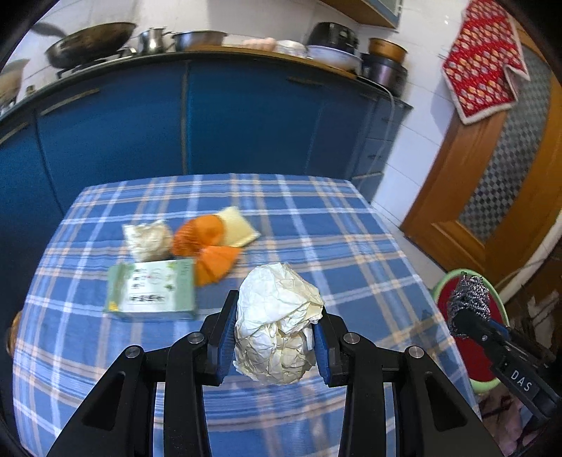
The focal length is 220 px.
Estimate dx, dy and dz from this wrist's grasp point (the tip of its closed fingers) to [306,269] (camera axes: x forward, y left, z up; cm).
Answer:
(12.1, -3.5, 0.1)

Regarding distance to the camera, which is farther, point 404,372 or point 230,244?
point 230,244

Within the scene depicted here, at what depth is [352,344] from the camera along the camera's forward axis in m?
0.073

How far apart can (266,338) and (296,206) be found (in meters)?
0.269

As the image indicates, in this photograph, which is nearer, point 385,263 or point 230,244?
point 230,244

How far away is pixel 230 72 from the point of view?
16.37 inches

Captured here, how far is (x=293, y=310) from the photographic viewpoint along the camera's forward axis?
9.1cm

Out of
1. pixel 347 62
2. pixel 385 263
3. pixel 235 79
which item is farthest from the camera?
pixel 347 62

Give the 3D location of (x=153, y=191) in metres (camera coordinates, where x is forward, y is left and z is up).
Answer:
(0.319, 0.208, 0.083)

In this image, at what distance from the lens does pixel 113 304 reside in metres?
0.152

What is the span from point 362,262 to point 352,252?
2.0cm

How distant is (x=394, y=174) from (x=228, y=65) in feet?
4.045

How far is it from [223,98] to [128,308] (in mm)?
522

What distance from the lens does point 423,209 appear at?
109.2 centimetres

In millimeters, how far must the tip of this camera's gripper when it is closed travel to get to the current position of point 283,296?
38

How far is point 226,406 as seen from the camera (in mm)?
134

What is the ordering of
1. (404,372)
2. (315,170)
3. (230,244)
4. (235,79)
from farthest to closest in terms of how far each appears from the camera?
1. (315,170)
2. (235,79)
3. (230,244)
4. (404,372)

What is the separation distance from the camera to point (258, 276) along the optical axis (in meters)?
0.106

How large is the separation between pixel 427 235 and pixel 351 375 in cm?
141.6

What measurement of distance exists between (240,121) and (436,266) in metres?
1.374

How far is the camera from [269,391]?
5.87 inches

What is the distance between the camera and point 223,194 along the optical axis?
33.3 cm

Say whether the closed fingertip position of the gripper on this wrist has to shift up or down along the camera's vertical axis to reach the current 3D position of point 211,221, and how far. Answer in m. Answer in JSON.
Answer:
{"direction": "up", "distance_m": 0.053}

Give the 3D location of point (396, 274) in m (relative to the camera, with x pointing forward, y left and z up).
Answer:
(0.263, -0.166, -0.047)

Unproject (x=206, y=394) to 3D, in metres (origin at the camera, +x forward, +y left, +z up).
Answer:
(0.139, 0.057, -0.127)

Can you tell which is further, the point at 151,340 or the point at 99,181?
the point at 99,181

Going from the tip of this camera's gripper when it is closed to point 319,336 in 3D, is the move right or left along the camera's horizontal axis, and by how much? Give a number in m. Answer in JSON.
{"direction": "right", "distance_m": 0.019}
